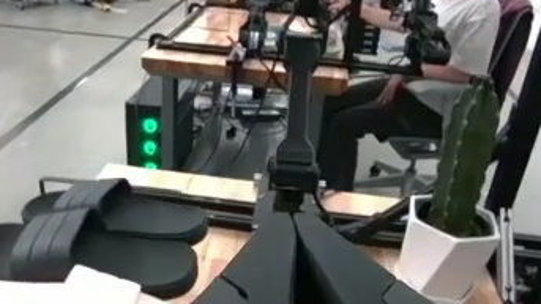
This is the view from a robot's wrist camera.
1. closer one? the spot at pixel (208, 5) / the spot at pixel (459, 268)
The spot at pixel (459, 268).
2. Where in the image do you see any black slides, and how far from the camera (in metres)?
(97, 230), 0.62m
